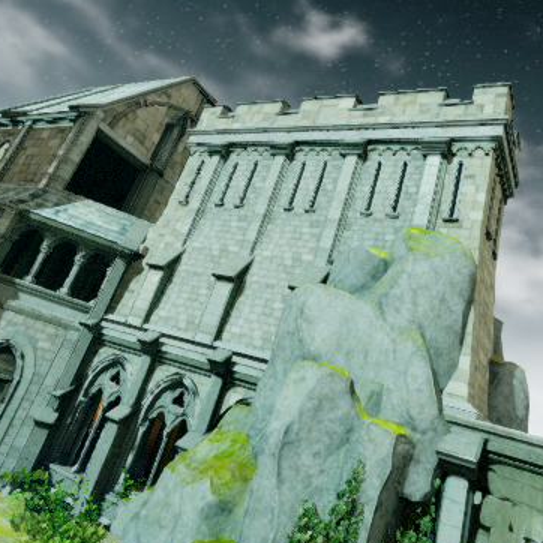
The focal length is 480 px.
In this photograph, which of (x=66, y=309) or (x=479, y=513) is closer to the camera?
(x=479, y=513)

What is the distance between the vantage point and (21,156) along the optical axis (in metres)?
24.0

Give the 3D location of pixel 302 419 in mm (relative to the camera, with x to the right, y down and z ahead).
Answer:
(744, 3171, 11165)

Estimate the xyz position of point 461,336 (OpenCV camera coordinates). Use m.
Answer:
(5.10, 1.68, 12.74)

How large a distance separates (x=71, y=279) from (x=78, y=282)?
12.9 m

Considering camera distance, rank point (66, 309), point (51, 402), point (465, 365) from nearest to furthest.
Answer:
point (465, 365)
point (51, 402)
point (66, 309)

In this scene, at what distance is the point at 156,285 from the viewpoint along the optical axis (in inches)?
740

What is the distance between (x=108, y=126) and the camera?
913 inches

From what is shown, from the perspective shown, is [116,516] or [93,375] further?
[93,375]

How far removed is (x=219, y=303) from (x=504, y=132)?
11.2 meters

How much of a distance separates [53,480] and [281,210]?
12.0 m

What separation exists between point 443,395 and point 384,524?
340cm

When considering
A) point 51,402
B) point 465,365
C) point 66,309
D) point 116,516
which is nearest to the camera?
point 465,365

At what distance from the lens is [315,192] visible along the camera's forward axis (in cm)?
1773

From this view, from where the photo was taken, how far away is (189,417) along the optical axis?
16.6 metres

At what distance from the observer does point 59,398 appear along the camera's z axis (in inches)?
733

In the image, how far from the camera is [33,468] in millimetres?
18386

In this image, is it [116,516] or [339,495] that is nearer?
[339,495]

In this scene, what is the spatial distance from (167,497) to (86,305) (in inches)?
362

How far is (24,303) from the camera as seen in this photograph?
1961cm

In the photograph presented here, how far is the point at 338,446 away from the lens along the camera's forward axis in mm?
11194

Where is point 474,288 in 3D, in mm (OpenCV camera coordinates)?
(5786, 439, 13299)

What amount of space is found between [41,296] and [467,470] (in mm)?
16234
